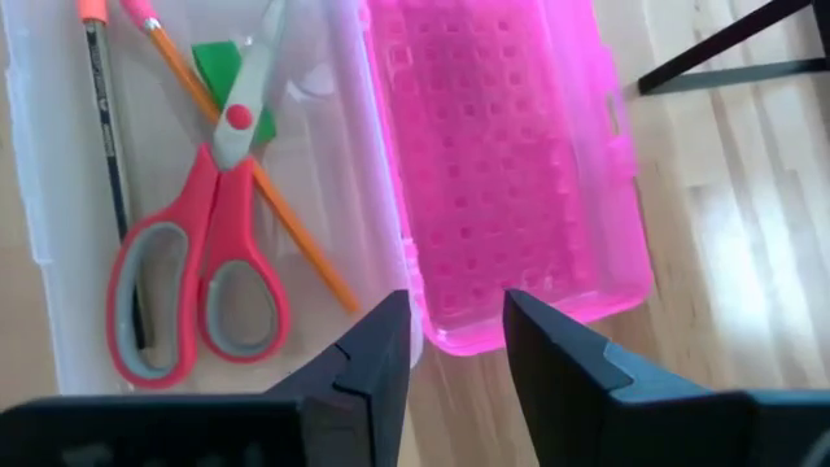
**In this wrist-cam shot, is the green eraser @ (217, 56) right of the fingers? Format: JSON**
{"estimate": false}

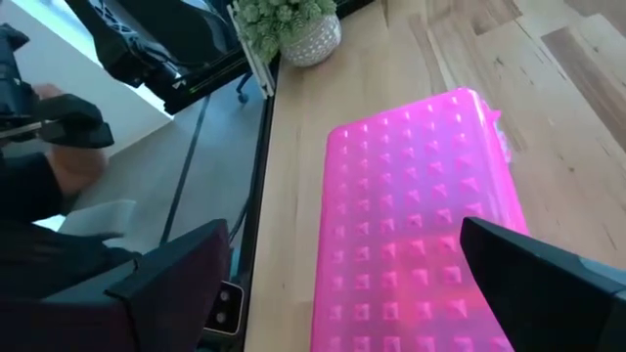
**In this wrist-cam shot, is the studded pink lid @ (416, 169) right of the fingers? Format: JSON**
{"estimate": true}

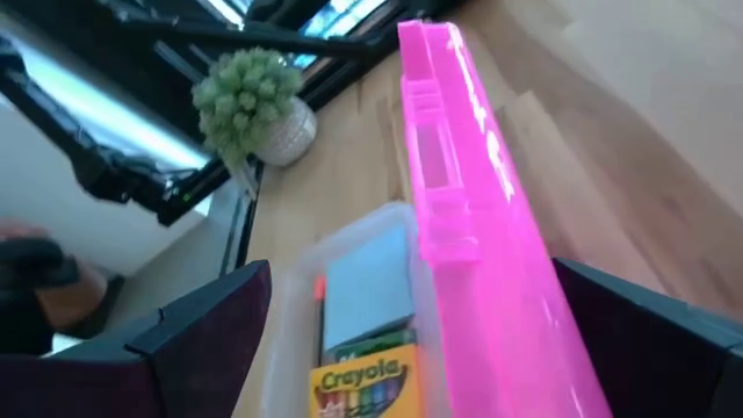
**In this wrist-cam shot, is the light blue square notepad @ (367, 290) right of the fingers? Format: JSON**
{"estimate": false}

